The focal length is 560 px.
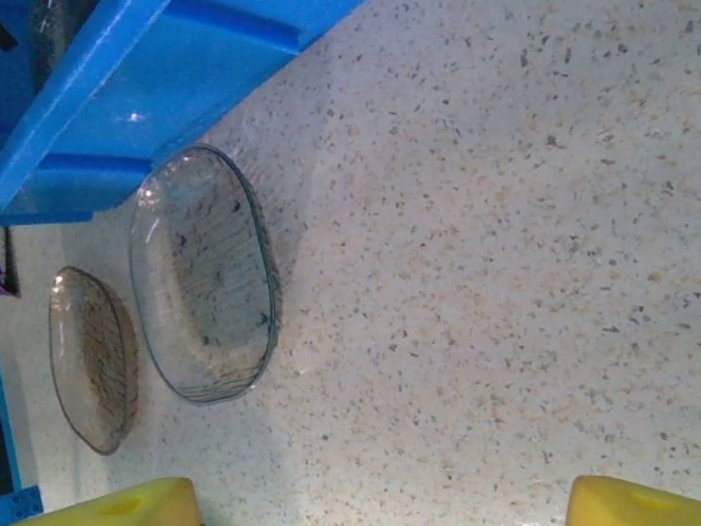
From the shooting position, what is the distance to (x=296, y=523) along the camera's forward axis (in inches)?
12.11

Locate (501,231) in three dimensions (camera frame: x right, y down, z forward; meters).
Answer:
(0.057, -0.012, 0.211)

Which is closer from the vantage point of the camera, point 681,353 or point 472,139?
point 681,353

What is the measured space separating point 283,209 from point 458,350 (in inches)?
4.83

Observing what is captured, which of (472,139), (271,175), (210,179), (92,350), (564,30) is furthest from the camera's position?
(92,350)

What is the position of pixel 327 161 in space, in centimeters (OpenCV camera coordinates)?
(-1.1, -4.8, 27.2)

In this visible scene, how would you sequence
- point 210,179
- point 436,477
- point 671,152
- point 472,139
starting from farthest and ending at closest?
point 210,179 > point 436,477 > point 472,139 > point 671,152

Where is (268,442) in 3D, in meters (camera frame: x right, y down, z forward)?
(-0.047, 0.103, 0.319)

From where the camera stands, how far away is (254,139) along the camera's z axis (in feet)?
1.01

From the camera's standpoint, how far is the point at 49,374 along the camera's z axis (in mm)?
559

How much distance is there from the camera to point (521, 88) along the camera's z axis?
0.20 metres

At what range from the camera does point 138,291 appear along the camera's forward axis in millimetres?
380

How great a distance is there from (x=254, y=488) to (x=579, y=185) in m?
0.26

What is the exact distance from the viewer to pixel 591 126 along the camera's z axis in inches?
7.32

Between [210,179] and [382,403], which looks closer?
[382,403]

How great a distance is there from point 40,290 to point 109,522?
21.70 inches

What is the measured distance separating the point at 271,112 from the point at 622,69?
0.17 m

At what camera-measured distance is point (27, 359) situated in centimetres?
60.1

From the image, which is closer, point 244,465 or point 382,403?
point 382,403

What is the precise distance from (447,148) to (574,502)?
6.36 inches

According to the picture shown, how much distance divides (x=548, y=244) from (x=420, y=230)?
0.185 feet

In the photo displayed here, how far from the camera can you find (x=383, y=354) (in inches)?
10.03

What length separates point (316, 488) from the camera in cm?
29.4
